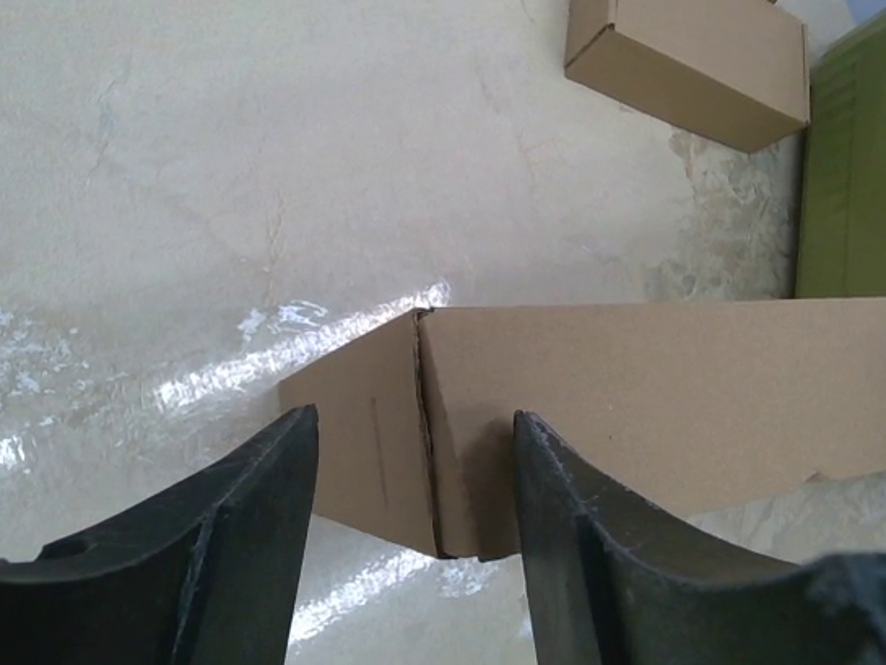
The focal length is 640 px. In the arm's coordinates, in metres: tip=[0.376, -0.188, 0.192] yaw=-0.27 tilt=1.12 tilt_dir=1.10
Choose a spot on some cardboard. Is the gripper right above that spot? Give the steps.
Cardboard: at (670, 39)
Where the gripper would land: (393, 425)
Gap right in the picture ≈ 0.225 m
Gap up in the picture ≈ 0.263 m
Picture right, in the arm's axes = (cos(yaw), sin(yaw)) = (cos(-0.27), sin(-0.27)) = (0.964, -0.267)
Picture up, in the arm's axes = (-sin(yaw), cos(yaw)) = (0.267, 0.964)
Move = gap right * picture right + gap up * picture up = 0.225 * (0.964, -0.267) + 0.263 * (0.267, 0.964) = (0.287, 0.193) m
New position = tip + move = (0.376, -0.188) + (0.287, 0.193) = (0.663, 0.005) m
Length of the move = sqrt(0.287^2 + 0.193^2) = 0.346 m
Lined up (within 0.02 m)? 0.346 >= 0.02, so no
